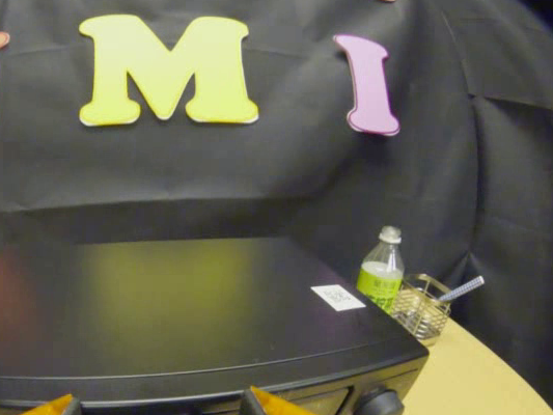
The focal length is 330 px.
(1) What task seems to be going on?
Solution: Possibly operating the black appliance
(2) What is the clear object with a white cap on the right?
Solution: It is a plastic bottle.
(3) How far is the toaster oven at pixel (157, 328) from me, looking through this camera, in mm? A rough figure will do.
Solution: 167 mm.
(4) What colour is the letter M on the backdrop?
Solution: Yellow
